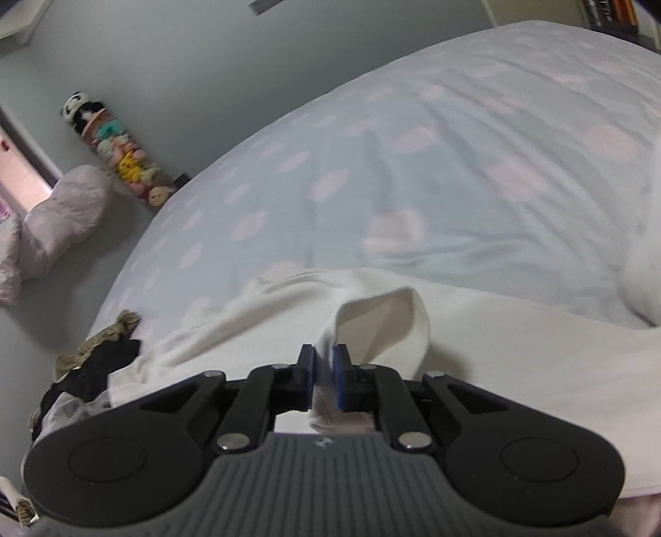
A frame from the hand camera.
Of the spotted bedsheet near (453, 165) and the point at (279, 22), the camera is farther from the point at (279, 22).
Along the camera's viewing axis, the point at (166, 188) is 190.0 centimeters out.
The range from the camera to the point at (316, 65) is 139.7 centimeters.
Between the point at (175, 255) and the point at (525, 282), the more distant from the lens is the point at (175, 255).
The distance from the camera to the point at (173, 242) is 69.9 centimeters.
